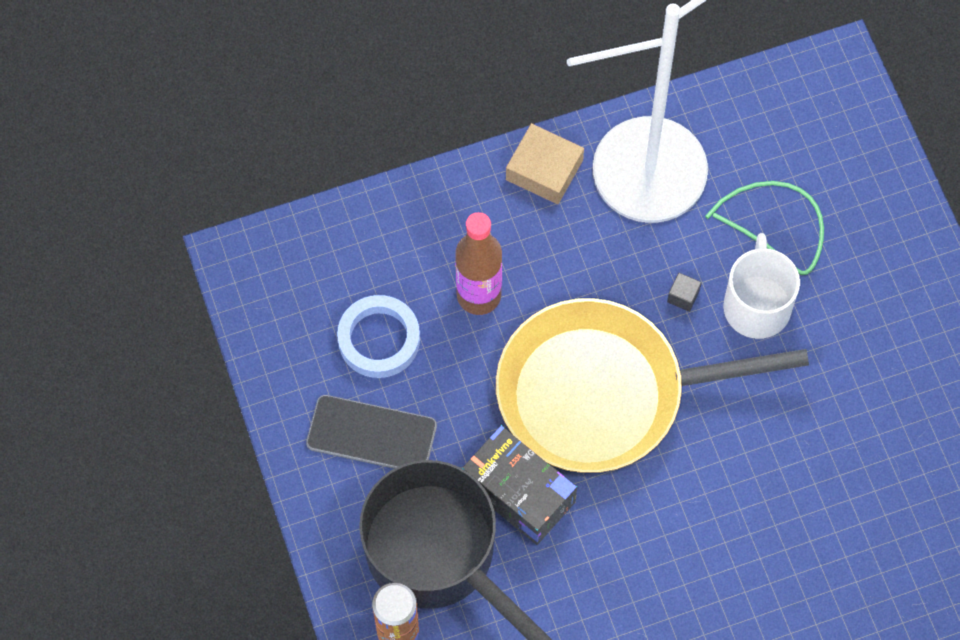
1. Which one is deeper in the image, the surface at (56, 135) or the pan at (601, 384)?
surface at (56, 135)
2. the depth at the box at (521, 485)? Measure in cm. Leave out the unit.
306
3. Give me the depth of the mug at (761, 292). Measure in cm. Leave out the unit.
323
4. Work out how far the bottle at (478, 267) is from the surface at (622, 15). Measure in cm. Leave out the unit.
147
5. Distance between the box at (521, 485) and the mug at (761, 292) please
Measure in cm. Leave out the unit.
44
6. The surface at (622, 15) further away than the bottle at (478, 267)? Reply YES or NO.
YES.
